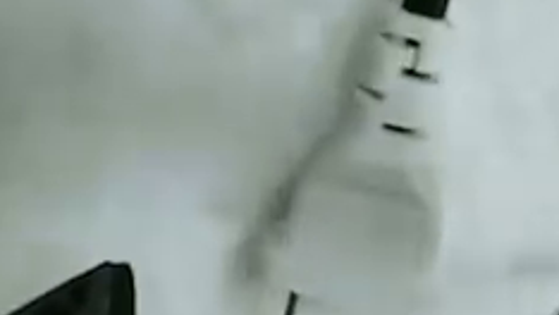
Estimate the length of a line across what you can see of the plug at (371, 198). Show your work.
Real size ≈ 1.9 cm
Endpoints: (303, 175), (441, 223)
Size in the image = √((441 − 303)² + (223 − 175)²) = 146 px
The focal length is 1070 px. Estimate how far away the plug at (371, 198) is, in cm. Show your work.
Distance = focal length × real size ÷ size in the image = 1070 × 1.9 ÷ 146 = 13.9 cm
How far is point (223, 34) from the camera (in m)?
0.126
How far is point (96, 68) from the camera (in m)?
0.129
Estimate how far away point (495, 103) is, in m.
0.129
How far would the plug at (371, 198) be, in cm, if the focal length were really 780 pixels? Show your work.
Distance = focal length × real size ÷ size in the image = 780 × 1.9 ÷ 146 = 10.2 cm
